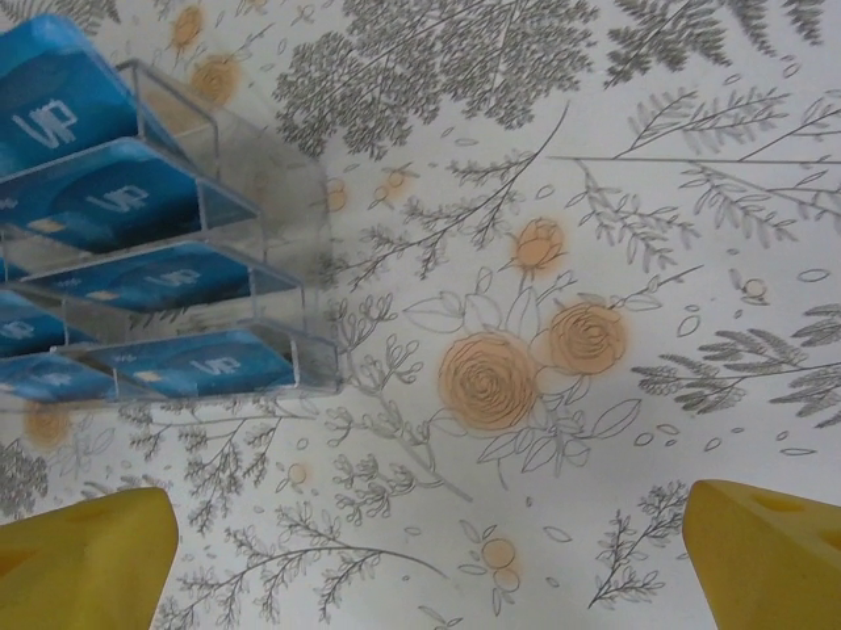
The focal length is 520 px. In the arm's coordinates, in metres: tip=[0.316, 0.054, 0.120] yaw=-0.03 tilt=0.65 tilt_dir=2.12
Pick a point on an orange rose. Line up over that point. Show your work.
Orange rose: pixel (489, 370)
Spot straight below the gripper: (536, 432)
Gap right in the image: about -0.018 m
Gap up in the image: about 0.023 m
Image right, in the arm's axes = (cos(yaw), sin(yaw)) = (cos(-0.03), sin(-0.03)) = (1.000, -0.030)
Image up, in the arm's axes = (-sin(yaw), cos(yaw)) = (0.030, 1.000)
Move = gap right * image right + gap up * image up = -0.018 * (1.000, -0.030) + 0.023 * (0.030, 1.000) = (-0.017, 0.024) m
Goal = tip + move = (0.316, 0.054) + (-0.017, 0.024) = (0.299, 0.078) m
Length of the move = sqrt((-0.017)^2 + 0.024^2) = 0.029 m
Lined up already (within 0.02 m)? 0.029 >= 0.02, so no
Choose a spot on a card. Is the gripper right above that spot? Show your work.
Card: pixel (214, 364)
Spot straight below the gripper: (536, 432)
Gap right in the image: about -0.124 m
Gap up in the image: about 0.027 m
Image right, in the arm's axes = (cos(yaw), sin(yaw)) = (cos(-0.03), sin(-0.03)) = (1.000, -0.030)
Image up, in the arm's axes = (-sin(yaw), cos(yaw)) = (0.030, 1.000)
Move = gap right * image right + gap up * image up = -0.124 * (1.000, -0.030) + 0.027 * (0.030, 1.000) = (-0.123, 0.031) m
Goal = tip + move = (0.316, 0.054) + (-0.123, 0.031) = (0.193, 0.085) m
Length of the move = sqrt((-0.123)^2 + 0.031^2) = 0.127 m
Lined up (within 0.02 m)? 0.127 >= 0.02, so no
